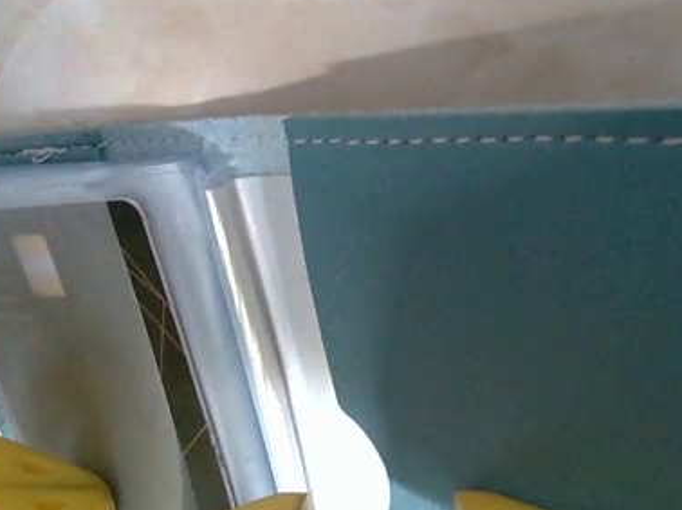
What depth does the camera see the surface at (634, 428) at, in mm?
73
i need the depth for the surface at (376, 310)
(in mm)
90
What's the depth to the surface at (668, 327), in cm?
6.8
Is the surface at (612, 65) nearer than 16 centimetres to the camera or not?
Yep
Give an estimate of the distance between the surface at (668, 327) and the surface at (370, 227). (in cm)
3.5
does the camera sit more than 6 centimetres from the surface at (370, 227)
Yep
